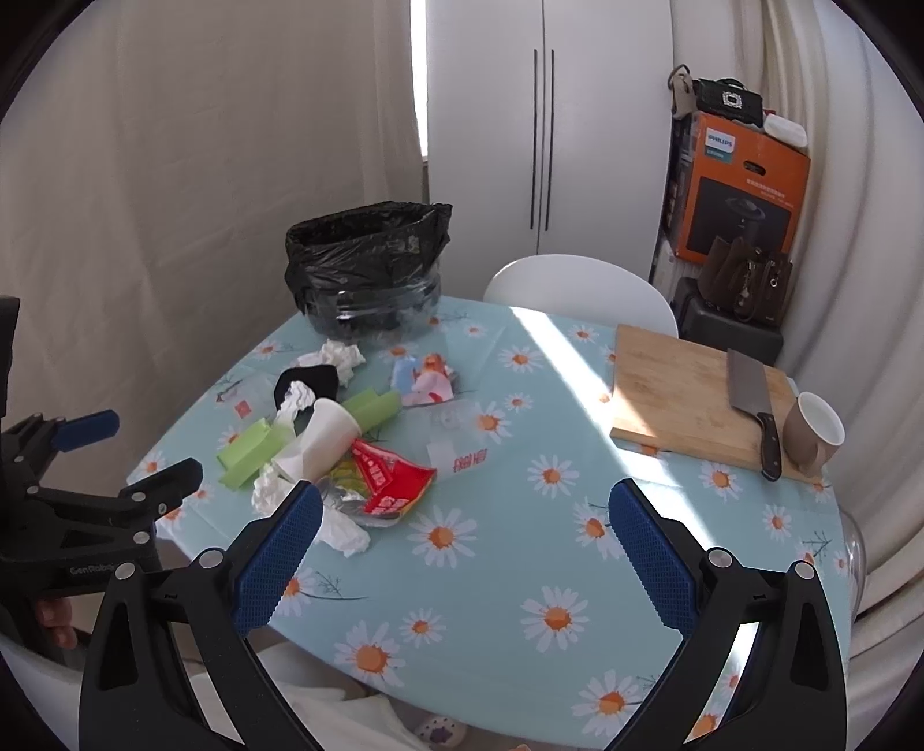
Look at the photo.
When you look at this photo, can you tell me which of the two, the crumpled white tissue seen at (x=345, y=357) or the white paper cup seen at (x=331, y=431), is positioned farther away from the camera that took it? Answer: Measured from the camera, the farther of the crumpled white tissue seen at (x=345, y=357) and the white paper cup seen at (x=331, y=431) is the crumpled white tissue.
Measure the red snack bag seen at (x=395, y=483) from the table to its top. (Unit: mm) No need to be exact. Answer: As it sits, the red snack bag seen at (x=395, y=483) is 27 mm tall.
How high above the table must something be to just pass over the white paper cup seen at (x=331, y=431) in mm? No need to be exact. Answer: Measured up from the table, the highest point of the white paper cup seen at (x=331, y=431) is at 64 mm.
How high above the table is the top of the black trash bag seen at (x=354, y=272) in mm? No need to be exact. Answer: The top of the black trash bag seen at (x=354, y=272) is 186 mm above the table.
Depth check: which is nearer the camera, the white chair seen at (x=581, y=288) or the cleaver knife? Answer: The nearer to the camera, of the white chair seen at (x=581, y=288) and the cleaver knife, is the cleaver knife.
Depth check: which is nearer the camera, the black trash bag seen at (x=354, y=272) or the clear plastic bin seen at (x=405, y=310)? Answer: The black trash bag seen at (x=354, y=272) and the clear plastic bin seen at (x=405, y=310) differ in depth, and the closer of them is the black trash bag.
